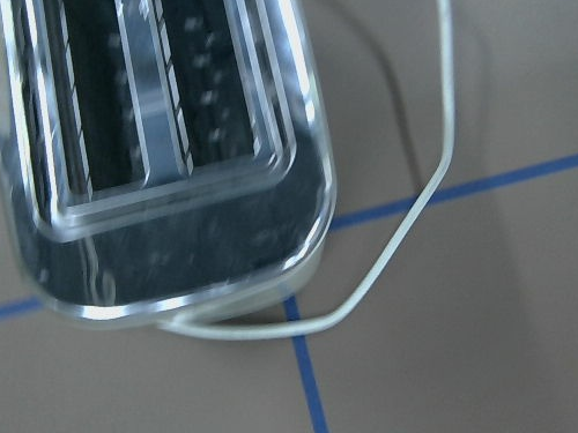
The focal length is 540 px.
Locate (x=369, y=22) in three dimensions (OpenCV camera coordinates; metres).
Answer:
(0.071, -0.172, 0.471)

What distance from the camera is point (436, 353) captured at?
1.349ft

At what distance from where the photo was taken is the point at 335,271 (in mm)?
428

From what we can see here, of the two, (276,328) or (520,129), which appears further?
(520,129)

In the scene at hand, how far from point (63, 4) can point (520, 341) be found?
15.53 inches

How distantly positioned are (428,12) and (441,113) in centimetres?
9.7

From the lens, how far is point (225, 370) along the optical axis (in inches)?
16.38

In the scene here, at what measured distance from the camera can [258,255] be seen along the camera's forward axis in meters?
0.246

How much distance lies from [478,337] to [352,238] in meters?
0.123

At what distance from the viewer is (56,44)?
0.980 ft

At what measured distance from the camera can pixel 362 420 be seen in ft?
1.325

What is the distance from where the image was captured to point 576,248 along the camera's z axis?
0.423 meters

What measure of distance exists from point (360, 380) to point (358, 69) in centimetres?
25.8

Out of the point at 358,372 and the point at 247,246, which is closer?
the point at 247,246

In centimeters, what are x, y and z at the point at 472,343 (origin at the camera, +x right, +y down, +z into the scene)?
(14.0, 9.7, 41.2)

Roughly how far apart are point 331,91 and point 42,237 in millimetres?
282

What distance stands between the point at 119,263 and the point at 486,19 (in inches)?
15.25

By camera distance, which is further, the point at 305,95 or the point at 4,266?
the point at 4,266

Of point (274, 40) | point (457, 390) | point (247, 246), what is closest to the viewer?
point (247, 246)

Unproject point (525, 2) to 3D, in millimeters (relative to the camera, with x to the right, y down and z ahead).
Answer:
(210, -190, 469)

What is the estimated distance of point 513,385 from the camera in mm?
404

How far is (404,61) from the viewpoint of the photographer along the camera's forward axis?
462 millimetres

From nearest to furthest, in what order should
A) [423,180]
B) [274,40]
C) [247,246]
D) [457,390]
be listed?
[247,246] < [274,40] < [457,390] < [423,180]
